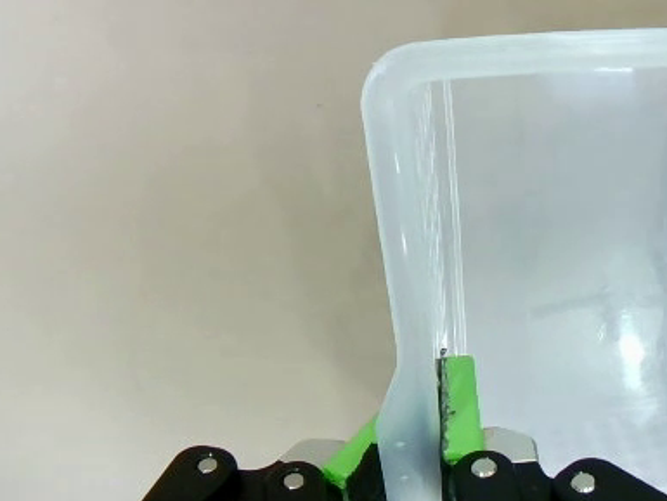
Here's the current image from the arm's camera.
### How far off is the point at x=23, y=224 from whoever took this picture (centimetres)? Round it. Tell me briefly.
The camera sees the point at x=23, y=224 at a depth of 25 cm.

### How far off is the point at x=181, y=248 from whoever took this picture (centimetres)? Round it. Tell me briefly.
The camera sees the point at x=181, y=248 at a depth of 23 cm.

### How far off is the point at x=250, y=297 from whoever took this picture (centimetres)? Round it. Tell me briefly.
The camera sees the point at x=250, y=297 at a depth of 24 cm.

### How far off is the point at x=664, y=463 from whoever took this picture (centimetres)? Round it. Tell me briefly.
The camera sees the point at x=664, y=463 at a depth of 23 cm.

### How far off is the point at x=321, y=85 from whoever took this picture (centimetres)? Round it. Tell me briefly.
The camera sees the point at x=321, y=85 at a depth of 19 cm.

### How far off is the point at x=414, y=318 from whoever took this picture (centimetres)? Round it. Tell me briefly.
The camera sees the point at x=414, y=318 at a depth of 13 cm.

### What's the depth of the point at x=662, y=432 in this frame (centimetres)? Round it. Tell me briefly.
The point at x=662, y=432 sits 23 cm from the camera.

